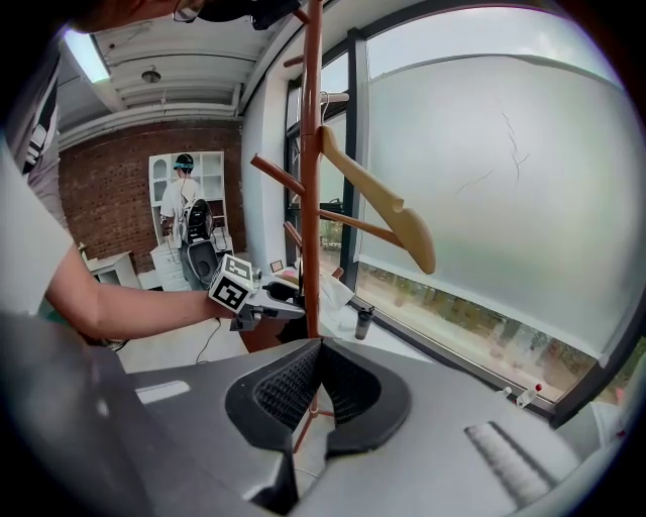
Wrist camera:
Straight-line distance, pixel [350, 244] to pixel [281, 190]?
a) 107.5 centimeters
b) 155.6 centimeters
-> a
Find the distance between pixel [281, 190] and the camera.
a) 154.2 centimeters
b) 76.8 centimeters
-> a
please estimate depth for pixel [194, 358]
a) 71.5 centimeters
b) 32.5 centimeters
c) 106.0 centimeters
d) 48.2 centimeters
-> c
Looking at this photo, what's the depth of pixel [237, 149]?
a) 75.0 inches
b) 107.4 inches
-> a
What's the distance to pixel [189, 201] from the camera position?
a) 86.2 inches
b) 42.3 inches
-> b
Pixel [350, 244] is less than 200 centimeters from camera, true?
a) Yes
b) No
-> a
